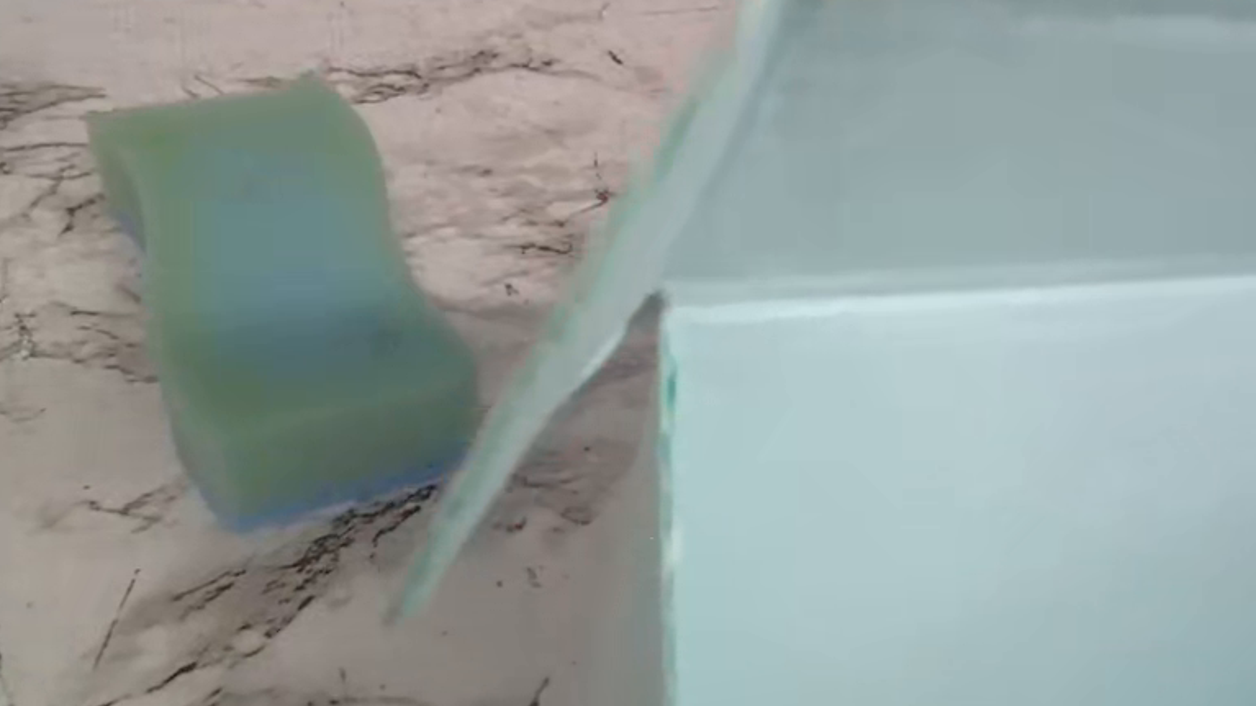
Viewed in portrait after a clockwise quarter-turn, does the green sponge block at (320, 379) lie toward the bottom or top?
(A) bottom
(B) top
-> B
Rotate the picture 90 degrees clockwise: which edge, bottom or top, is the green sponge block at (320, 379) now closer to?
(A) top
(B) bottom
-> A
